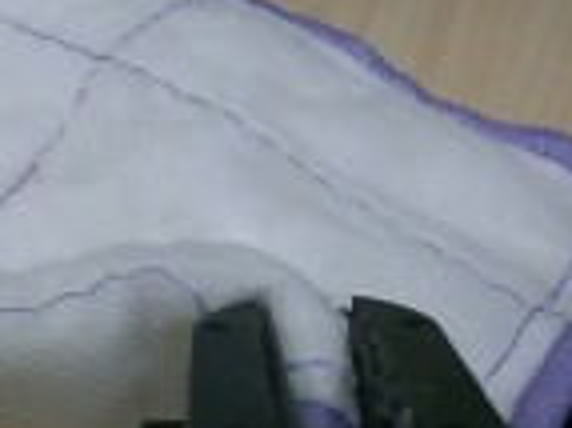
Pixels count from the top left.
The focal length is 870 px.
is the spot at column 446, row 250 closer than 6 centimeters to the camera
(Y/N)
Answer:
N.
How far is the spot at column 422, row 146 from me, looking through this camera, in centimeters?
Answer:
14.7 centimeters from the camera.
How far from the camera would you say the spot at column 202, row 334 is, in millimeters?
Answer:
Maybe 92 millimeters.
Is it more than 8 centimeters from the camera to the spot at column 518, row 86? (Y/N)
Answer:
Y.
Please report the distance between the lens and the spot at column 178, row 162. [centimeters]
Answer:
13.7 centimeters, roughly.
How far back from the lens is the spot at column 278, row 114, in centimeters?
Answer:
About 15.4 centimeters.
